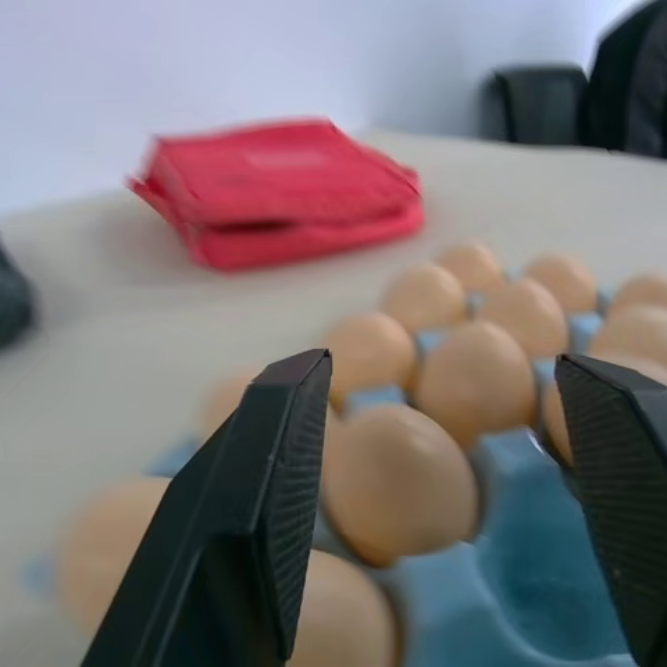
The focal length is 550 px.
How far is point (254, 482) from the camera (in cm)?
6.3
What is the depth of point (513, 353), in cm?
17.3
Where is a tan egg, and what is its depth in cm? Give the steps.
Position in the image: (395, 480)
Opposite edges: (400, 406), (400, 557)
Apparent size = 557 − 406 = 151 px
Real size ≈ 3.6 cm
Distance = focal length × real size / apparent size = 550 × 3.6 / 151 = 13.1 cm
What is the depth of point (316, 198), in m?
0.37
